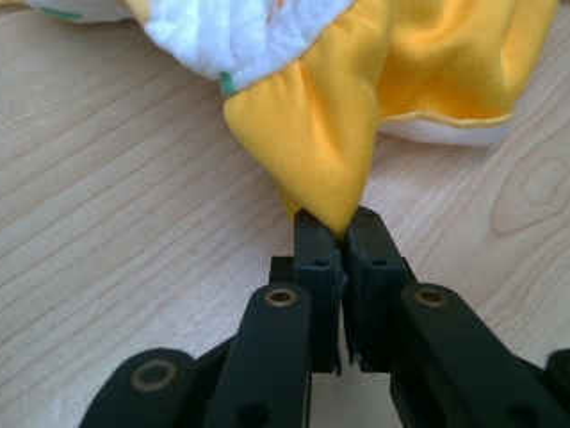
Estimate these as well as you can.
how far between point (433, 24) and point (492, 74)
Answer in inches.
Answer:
Approximately 1.1 in
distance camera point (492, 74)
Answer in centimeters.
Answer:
Approximately 12.7 cm
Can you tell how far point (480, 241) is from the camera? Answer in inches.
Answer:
Approximately 5.0 in
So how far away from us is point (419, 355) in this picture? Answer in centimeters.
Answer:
Approximately 6.2 cm
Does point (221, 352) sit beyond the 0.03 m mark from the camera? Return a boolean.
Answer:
True
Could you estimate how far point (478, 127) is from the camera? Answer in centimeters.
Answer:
Approximately 13.2 cm
